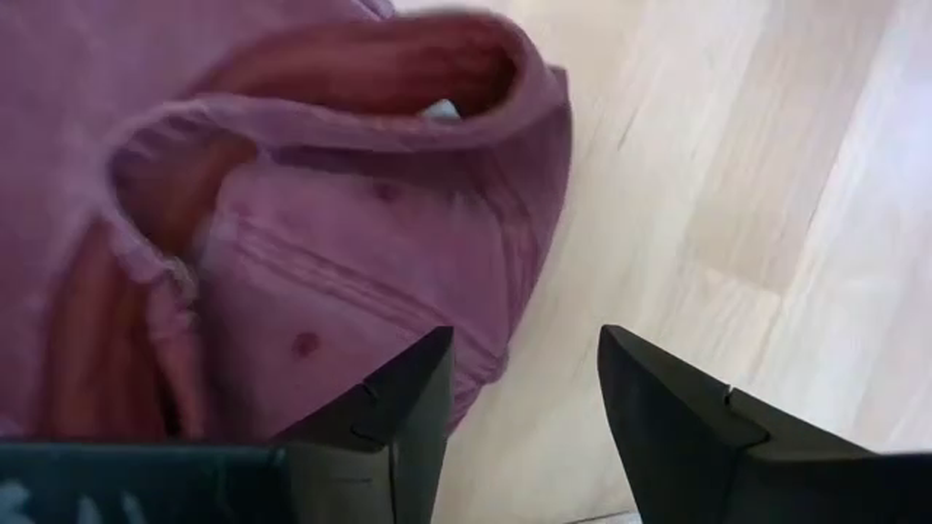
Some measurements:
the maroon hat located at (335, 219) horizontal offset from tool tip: 52 millimeters to the left
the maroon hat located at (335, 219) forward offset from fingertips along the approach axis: 47 millimeters
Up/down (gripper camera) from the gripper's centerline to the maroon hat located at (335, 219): up
